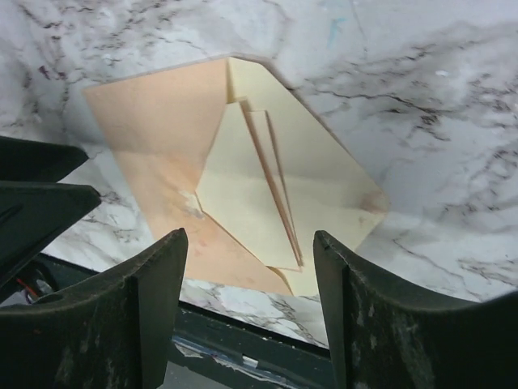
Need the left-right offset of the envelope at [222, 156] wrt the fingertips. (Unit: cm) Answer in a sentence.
Centering the tool tip on the envelope at [222, 156] calls for a sideways translation of 1.7 cm left.

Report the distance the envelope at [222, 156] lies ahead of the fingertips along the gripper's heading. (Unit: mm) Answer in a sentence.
The gripper's remaining advance to be level with the envelope at [222, 156] is 55 mm.

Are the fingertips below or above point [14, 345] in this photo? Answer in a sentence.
In the photo, the fingertips are above point [14, 345].

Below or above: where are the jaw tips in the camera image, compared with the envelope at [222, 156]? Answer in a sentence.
The jaw tips appear below the envelope at [222, 156] in the camera image.

